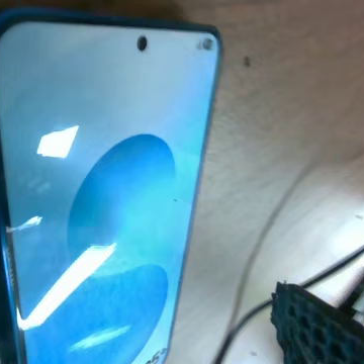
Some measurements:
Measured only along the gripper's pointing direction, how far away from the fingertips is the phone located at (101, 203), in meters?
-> 0.007 m.
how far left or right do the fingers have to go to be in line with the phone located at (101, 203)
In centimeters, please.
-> Left by 1.2 cm.
